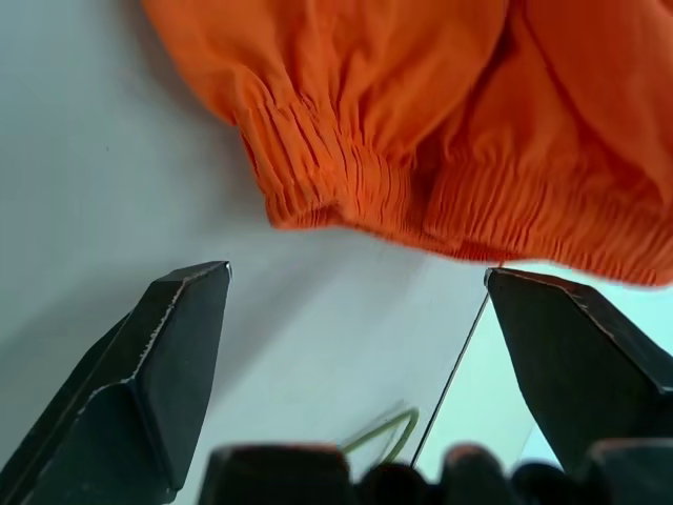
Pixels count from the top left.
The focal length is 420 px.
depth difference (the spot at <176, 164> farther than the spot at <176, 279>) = 1.3 inches.
